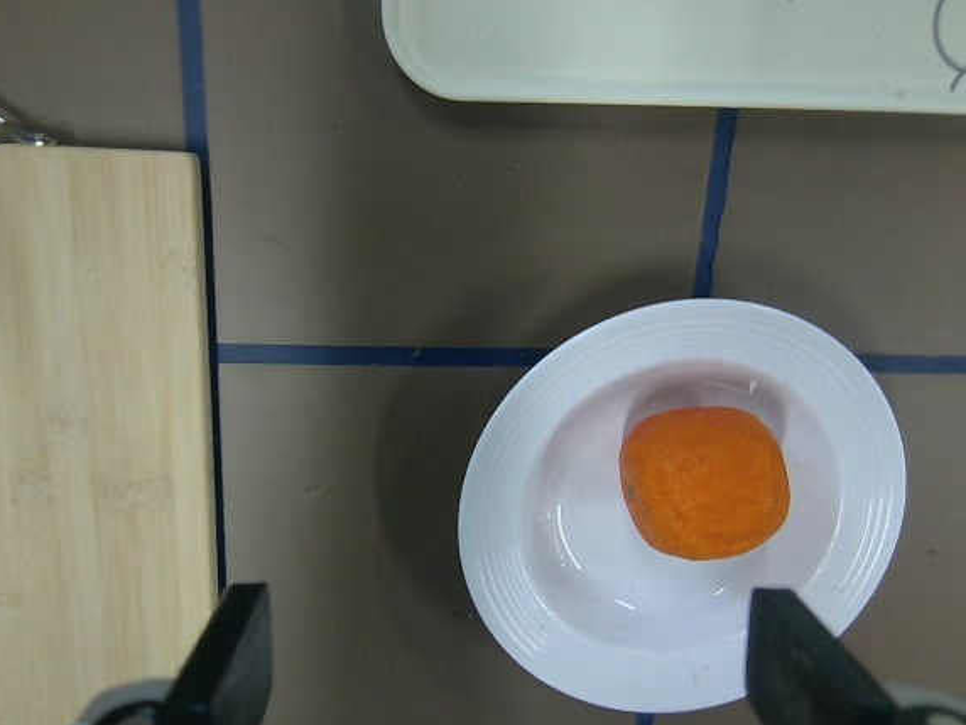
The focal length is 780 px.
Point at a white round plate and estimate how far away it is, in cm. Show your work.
Position in the image: (630, 627)
Opposite edges: (489, 625), (872, 378)
Span in pixels = sqrt((872 - 489)**2 + (625 - 378)**2) = 456 px
Actual span ~ 22.1 cm
Depth = focal length * actual span / span in pixels = 780 * 22.1 / 456 = 37.8 cm
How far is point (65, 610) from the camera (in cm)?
41.0
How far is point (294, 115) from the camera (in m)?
0.353
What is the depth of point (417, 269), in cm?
37.6
